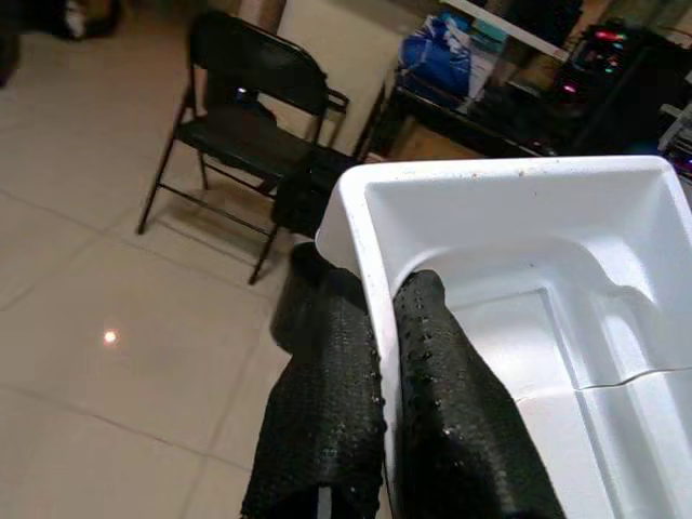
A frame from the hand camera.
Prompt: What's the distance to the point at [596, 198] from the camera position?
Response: around 11.2 centimetres

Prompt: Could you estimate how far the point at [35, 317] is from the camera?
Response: around 92.2 centimetres

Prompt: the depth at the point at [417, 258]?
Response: around 10.5 centimetres

